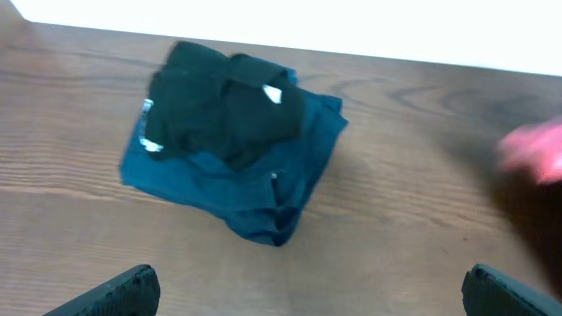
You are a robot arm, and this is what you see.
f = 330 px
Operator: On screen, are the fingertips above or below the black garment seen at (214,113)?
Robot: The fingertips appear below the black garment seen at (214,113) in the camera image.
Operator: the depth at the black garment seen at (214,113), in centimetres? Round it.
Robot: I'd say 41 cm.
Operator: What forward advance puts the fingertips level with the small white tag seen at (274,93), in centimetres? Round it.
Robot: 39 cm more.
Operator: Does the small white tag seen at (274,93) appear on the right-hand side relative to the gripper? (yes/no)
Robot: No.
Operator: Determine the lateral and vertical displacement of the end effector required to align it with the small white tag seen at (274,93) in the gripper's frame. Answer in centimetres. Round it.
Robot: Shift 5 cm to the left and 4 cm down.
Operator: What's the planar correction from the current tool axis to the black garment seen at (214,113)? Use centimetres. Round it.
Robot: Aligning the claw with the black garment seen at (214,113) in the gripper's frame takes 12 cm to the left and 5 cm down.
